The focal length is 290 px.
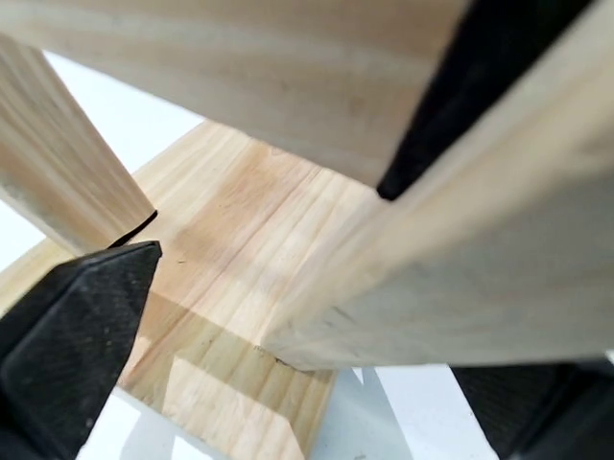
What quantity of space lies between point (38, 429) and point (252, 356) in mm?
69

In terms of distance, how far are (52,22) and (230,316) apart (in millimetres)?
102

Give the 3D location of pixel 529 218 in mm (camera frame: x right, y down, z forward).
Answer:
(25, -3, 32)

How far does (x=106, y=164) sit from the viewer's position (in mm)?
134

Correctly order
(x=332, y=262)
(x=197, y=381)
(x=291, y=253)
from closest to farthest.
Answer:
(x=332, y=262)
(x=197, y=381)
(x=291, y=253)

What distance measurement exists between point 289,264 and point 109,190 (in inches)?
3.54

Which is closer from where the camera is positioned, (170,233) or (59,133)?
(59,133)

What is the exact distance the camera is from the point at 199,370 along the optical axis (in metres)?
0.109

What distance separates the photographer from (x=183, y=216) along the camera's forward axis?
152 millimetres

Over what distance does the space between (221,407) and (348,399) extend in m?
0.055

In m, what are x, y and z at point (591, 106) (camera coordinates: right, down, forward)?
(0.029, -0.013, 0.028)

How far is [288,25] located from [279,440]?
119 mm

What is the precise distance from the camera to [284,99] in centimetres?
5.0

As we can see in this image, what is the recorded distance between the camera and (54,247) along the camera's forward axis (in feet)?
0.477

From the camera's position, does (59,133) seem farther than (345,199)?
No

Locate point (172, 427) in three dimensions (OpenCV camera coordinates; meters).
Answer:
(-0.044, 0.063, 0.098)

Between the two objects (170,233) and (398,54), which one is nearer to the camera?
(398,54)

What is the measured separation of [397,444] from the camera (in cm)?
11.7

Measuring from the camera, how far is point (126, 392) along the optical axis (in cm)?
10.3

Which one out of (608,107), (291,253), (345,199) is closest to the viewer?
(608,107)

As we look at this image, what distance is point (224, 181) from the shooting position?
0.553 ft

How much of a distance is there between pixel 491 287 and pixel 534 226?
1.2cm

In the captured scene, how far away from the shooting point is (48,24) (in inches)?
2.41
